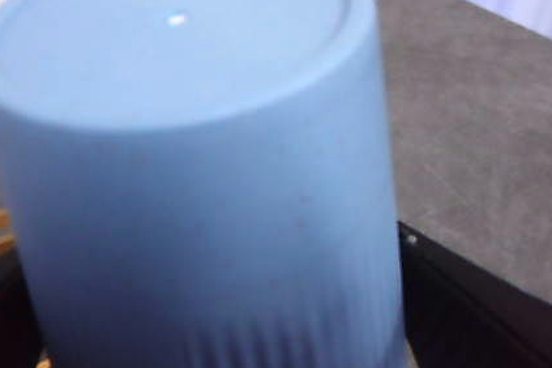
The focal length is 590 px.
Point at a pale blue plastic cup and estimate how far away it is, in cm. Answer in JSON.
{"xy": [182, 99], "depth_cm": 7.2}
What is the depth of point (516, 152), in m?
0.51
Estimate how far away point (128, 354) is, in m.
0.08
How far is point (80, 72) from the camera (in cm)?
7.7
